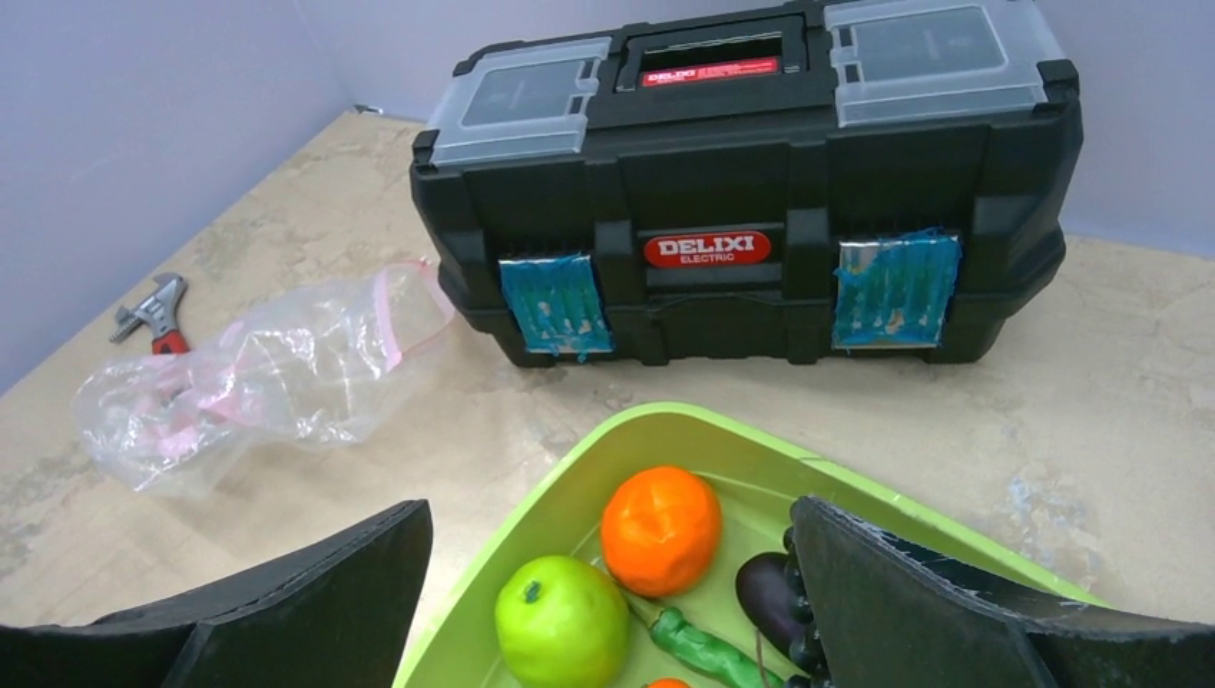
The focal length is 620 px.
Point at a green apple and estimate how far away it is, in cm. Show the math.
Location: (563, 608)
Opposite edges: (496, 622), (628, 622)
Span in the image = 628 - 496 = 132 px
Actual span ≈ 7.5 cm
Depth = focal length · actual span / span in the image = 620 · 7.5 / 132 = 35.2 cm
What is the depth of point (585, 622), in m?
0.34
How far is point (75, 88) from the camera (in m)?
0.68
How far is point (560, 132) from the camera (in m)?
0.39
